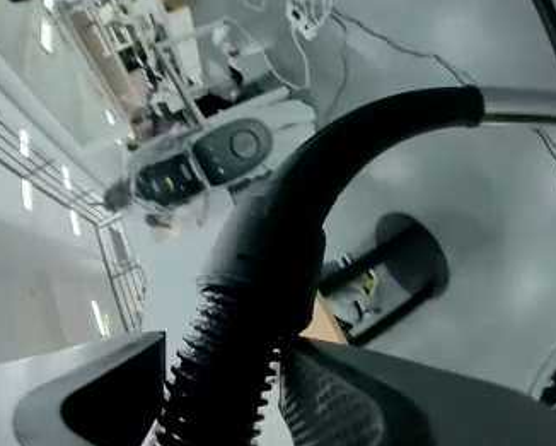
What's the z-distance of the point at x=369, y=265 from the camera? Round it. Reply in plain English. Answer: The photo places the point at x=369, y=265 at a depth of 1.3 m.
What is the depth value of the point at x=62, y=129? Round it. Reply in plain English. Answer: The point at x=62, y=129 has a depth from the camera of 2.9 m.
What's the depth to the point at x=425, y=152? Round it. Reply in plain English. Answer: The photo places the point at x=425, y=152 at a depth of 1.1 m.
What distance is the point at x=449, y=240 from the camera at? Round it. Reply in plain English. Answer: Seen from the camera, the point at x=449, y=240 lies at a depth of 1.2 m.
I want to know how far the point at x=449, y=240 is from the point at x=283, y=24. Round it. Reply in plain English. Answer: Measured in 3D, the distance from the point at x=449, y=240 to the point at x=283, y=24 is 1.6 m.
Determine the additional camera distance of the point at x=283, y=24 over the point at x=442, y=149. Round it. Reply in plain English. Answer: In this image, the point at x=283, y=24 is behind the point at x=442, y=149 by roughly 0.4 m.
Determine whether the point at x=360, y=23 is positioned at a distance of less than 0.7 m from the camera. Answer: No.
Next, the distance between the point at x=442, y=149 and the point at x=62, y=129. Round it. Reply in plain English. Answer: The distance separating the point at x=442, y=149 and the point at x=62, y=129 is roughly 4.4 m.
